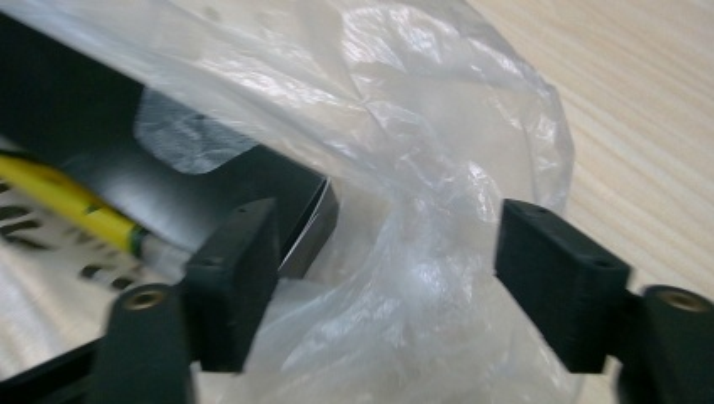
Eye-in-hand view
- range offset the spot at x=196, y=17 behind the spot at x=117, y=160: 0.087 m.
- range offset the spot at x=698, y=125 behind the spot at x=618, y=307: 0.123 m.
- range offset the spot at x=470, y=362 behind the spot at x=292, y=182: 0.027 m.
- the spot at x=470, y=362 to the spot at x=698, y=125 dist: 0.173 m.
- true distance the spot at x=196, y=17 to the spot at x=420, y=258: 0.199 m.
